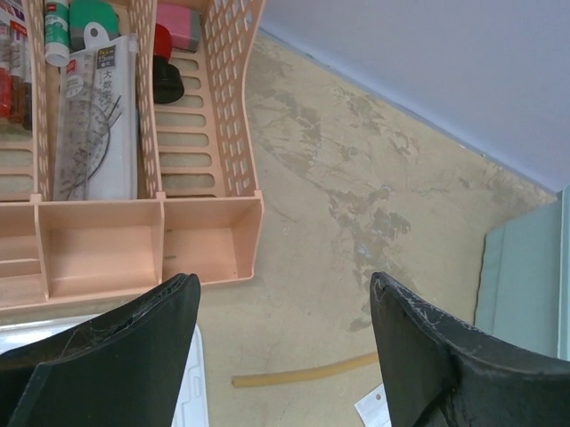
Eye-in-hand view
Quick one: depth of pixel (x=101, y=375)? Spell it out.
Answer: Eight centimetres.
Report the depth value at pixel (x=74, y=74). Spell it out.
Answer: Thirty-seven centimetres.
is pixel (x=31, y=215) more distant from the lens than pixel (x=177, y=85)
Return a boolean.
Answer: False
How far is pixel (x=560, y=263) from where the picture was taken? Spell it out.
Answer: Forty centimetres.
Say the depth of pixel (x=57, y=159). Spell it out.
Answer: Thirty-five centimetres.
How far do you reckon pixel (x=560, y=263) is from pixel (x=101, y=375)? Spell it out.
Answer: Forty-seven centimetres.
